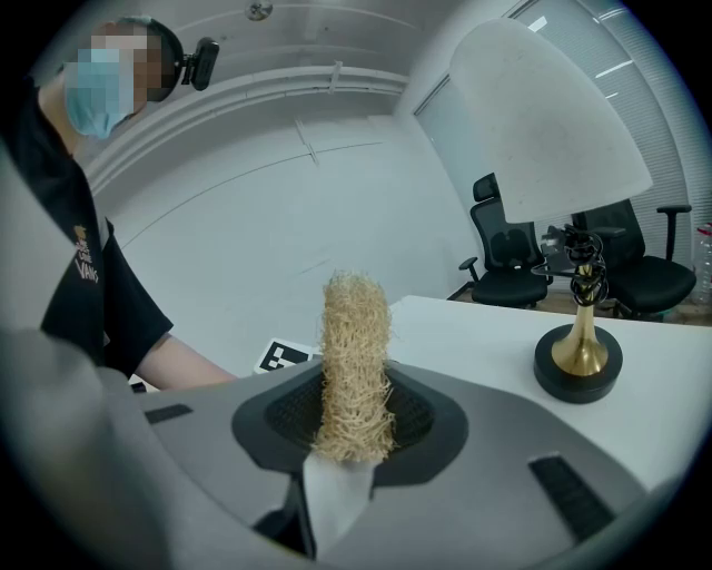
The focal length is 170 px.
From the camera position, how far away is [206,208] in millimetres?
1191

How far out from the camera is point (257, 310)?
134.5cm

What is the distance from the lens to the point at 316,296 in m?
1.497

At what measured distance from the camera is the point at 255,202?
4.381 ft

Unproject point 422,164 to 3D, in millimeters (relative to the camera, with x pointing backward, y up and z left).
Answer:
(-1871, 1524, -876)

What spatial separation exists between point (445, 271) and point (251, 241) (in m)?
2.135

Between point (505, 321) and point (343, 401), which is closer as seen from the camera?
point (343, 401)

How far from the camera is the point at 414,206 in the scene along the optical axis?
1.809 meters

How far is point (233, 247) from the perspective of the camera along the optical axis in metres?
1.284

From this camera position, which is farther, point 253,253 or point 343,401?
point 253,253

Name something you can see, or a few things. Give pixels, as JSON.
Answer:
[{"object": "scrubber", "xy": [356, 369]}]

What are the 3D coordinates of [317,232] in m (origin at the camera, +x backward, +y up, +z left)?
(-1.506, 0.444, 0.352)

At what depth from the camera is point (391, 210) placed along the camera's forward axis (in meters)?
1.724

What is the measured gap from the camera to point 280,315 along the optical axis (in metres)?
1.404

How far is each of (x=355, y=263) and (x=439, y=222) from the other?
4.058ft

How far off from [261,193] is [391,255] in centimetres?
141.1

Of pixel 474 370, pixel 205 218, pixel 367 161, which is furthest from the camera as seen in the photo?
pixel 367 161

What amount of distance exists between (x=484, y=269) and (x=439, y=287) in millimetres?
663
